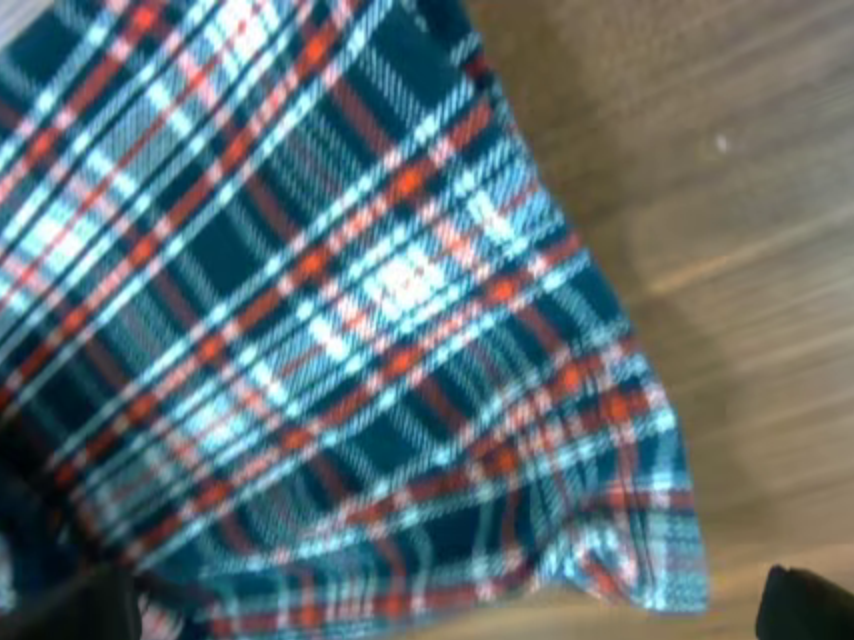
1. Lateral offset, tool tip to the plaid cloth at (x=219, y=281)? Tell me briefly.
Should be 7.2cm to the left.
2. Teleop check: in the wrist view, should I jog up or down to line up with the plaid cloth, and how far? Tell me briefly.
Nudge it 1.4cm up.
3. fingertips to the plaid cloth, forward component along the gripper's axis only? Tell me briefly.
Approx. 10.8cm.
